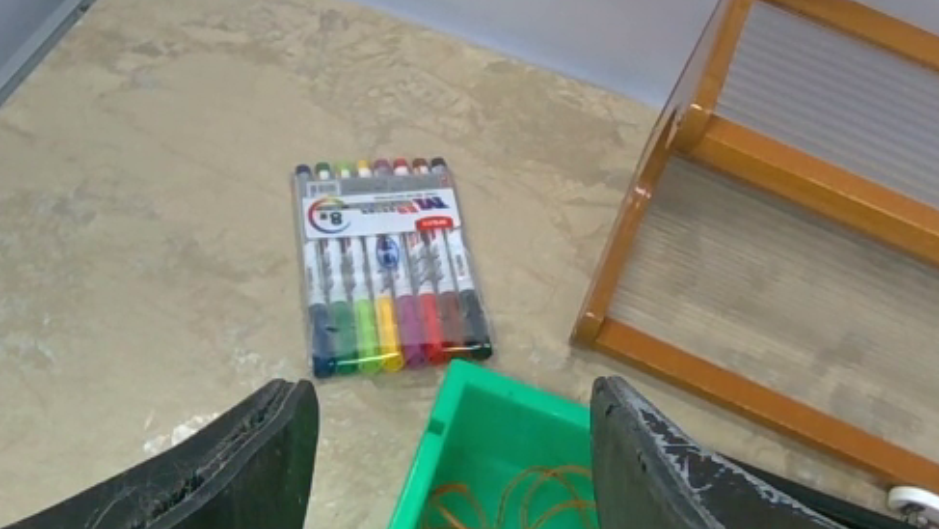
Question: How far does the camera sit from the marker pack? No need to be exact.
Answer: 480 mm.

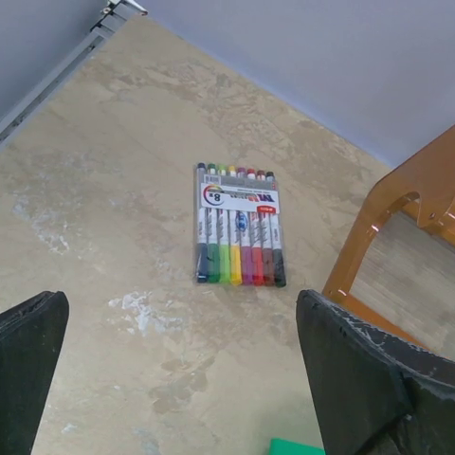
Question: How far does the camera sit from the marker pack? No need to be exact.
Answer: 451 mm.

